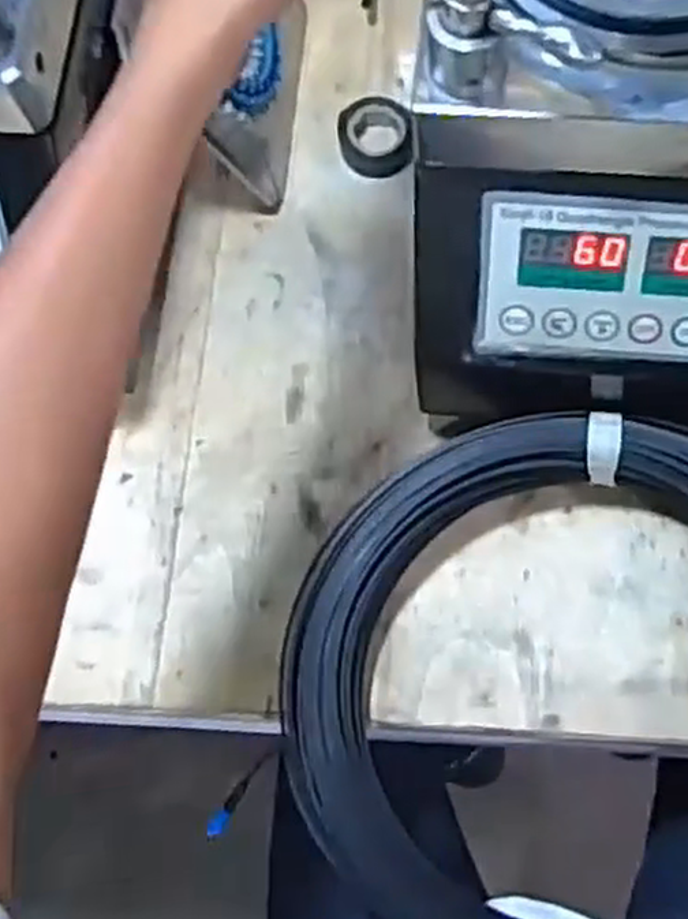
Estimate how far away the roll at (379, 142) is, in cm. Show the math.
Edges: (374, 96), (374, 179)
Real size ~ 5.6 cm
Apparent size = 179 - 96 = 83 px
Focal length ~ 1040 px
Distance = focal length * real size / apparent size = 1040 * 5.6 / 83 = 70.2 cm
